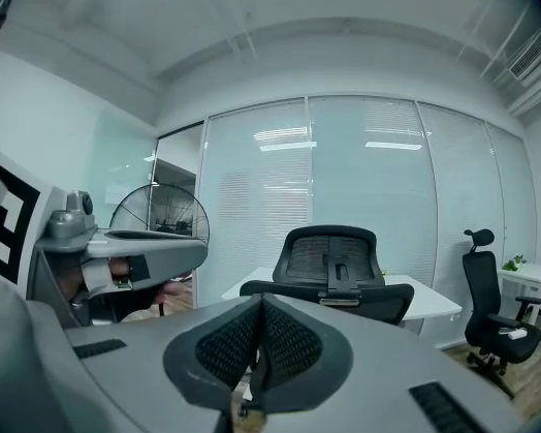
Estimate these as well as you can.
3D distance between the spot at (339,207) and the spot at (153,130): 98 in
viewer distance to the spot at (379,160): 43 in
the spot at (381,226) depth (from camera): 42 in
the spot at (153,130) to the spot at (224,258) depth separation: 11 in
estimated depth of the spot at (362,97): 44 in
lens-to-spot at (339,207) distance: 46 in
